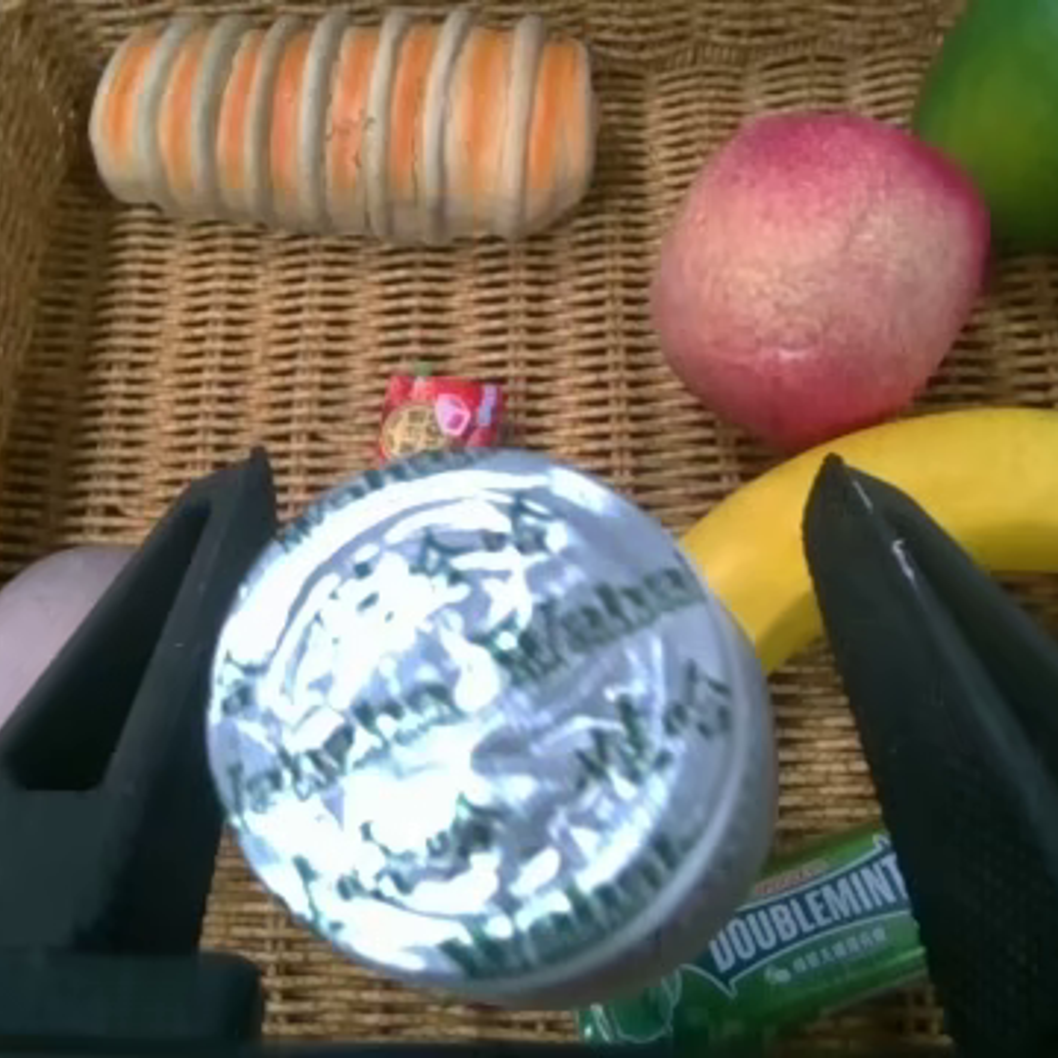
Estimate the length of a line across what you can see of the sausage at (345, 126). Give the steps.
Real size ≈ 14.6 cm
Endpoints: (89, 126), (595, 126)
Size in the image = 595 − 89 = 506 px
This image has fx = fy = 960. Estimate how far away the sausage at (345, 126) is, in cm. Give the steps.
Distance = focal length × real size ÷ size in the image = 960 × 14.6 ÷ 506 = 27.7 cm
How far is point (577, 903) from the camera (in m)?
0.071
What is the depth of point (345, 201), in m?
0.267
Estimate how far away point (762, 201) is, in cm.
20.6
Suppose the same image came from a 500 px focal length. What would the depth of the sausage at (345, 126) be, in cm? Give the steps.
Distance = focal length × real size ÷ size in the image = 500 × 14.6 ÷ 506 = 14.4 cm
